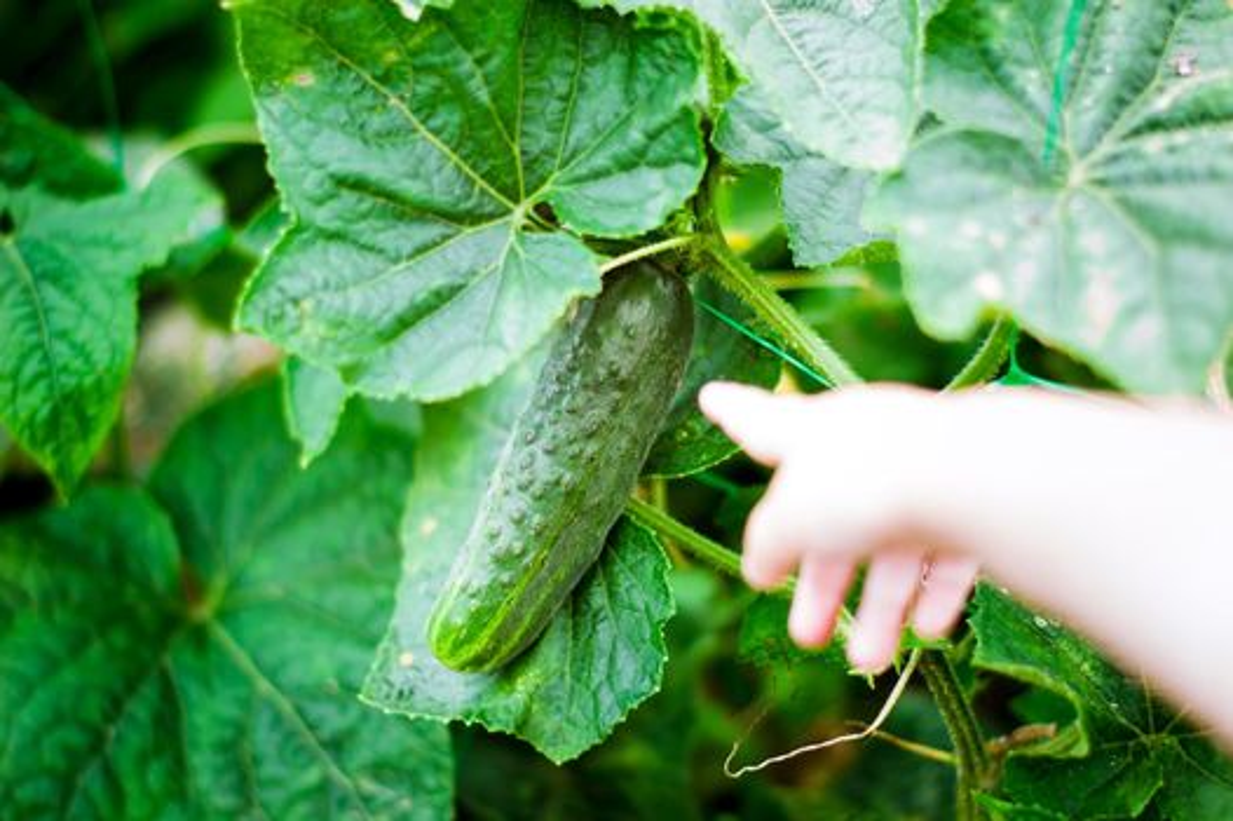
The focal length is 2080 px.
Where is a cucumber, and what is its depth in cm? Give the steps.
Position in the image: (566, 470)
Opposite edges: (462, 667), (669, 273)
Span in pixels = √((669 − 462)² + (667 − 273)²) = 445 px
Actual span ≈ 11.5 cm
Depth = focal length × actual span / span in pixels = 2080 × 11.5 / 445 = 53.8 cm
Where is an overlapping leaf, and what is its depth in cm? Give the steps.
Position in the image: (570, 646)
Opposite edges: (430, 411), (594, 744)
Span in pixels = √((594 − 430)² + (744 − 411)²) = 371 px
Actual span ≈ 10.0 cm
Depth = focal length × actual span / span in pixels = 2080 × 10.0 / 371 = 56.1 cm
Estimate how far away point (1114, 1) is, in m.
0.486
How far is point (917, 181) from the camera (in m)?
0.467
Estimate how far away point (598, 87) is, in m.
0.520
